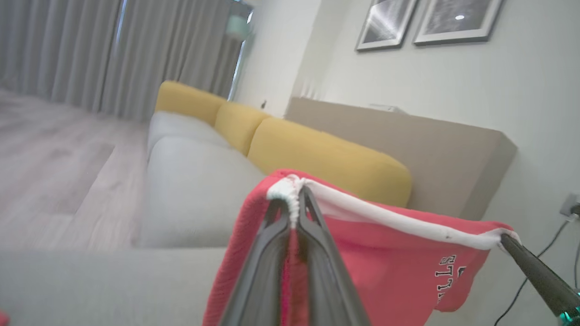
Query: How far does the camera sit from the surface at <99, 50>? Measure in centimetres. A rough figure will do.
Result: 281
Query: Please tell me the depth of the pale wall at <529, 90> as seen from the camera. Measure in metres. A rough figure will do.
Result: 0.91
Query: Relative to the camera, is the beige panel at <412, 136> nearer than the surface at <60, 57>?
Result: yes
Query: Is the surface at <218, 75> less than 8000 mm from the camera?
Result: yes
